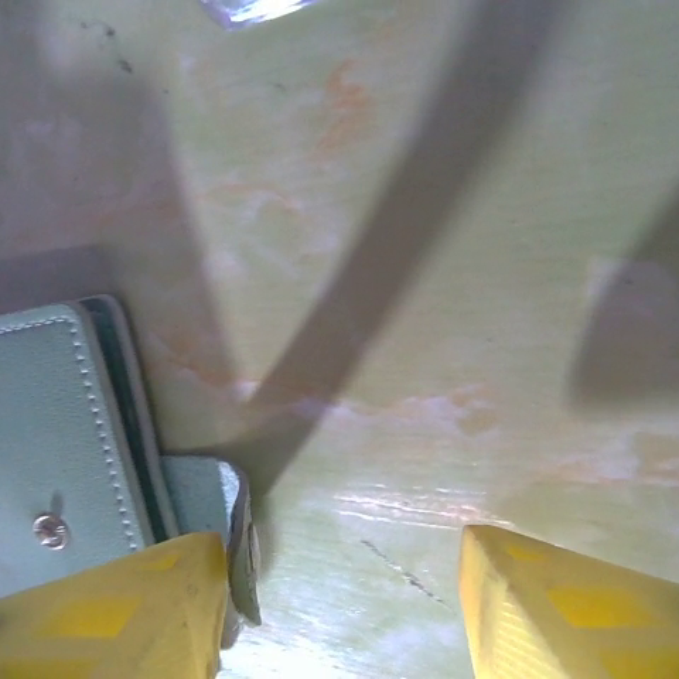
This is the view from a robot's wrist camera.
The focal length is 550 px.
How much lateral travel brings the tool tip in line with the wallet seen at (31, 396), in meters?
0.070 m left
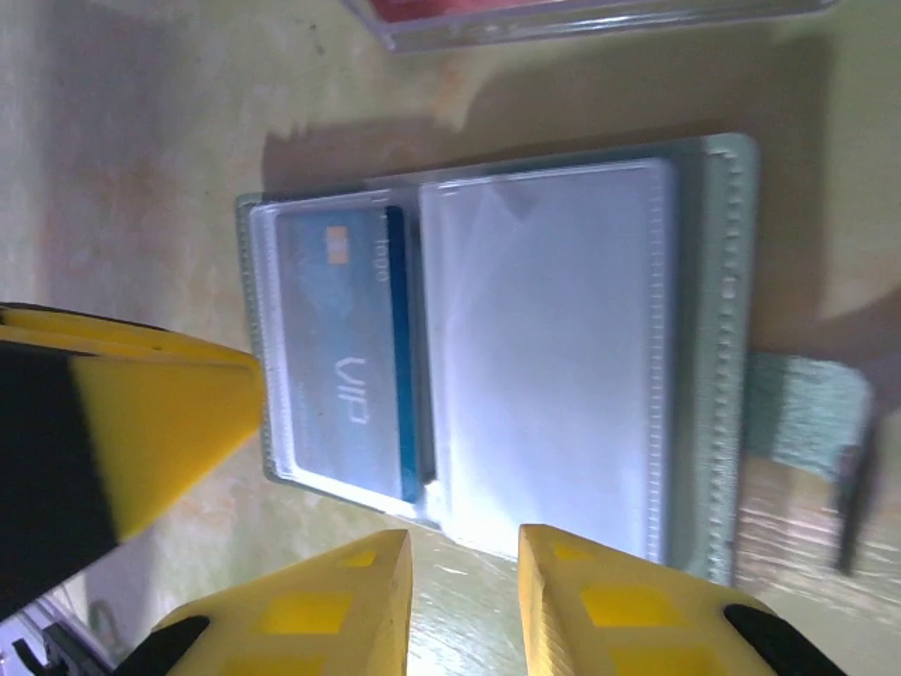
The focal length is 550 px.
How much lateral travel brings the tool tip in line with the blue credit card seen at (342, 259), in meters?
0.034 m left
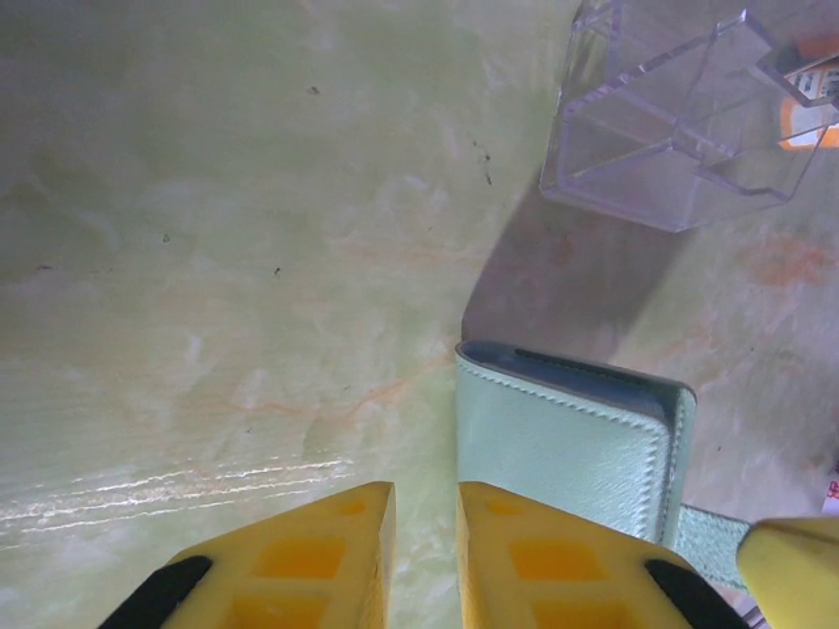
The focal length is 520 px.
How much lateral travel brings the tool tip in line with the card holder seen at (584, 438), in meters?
0.046 m right
